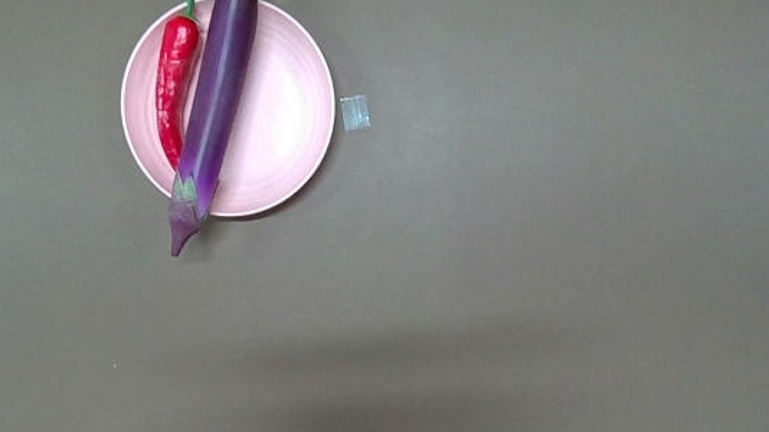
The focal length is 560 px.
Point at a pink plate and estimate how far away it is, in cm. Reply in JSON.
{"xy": [285, 114], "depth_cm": 52.2}
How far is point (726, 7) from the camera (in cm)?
50.2
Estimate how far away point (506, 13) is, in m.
0.509
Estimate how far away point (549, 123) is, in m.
0.518
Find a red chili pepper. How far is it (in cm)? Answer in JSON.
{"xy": [180, 33], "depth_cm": 48.8}
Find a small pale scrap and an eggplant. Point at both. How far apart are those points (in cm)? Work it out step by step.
Small pale scrap: at (356, 120), depth ~ 52.5 cm
Eggplant: at (232, 28), depth ~ 46.9 cm
Difference across the image ~ 12.1 cm
Depth difference = 52.5 - 46.9 = 5.6 cm
Total distance = sqrt(difference across the image**2 + depth difference**2) = sqrt(12.1**2 + 5.6**2) = 13.3 cm
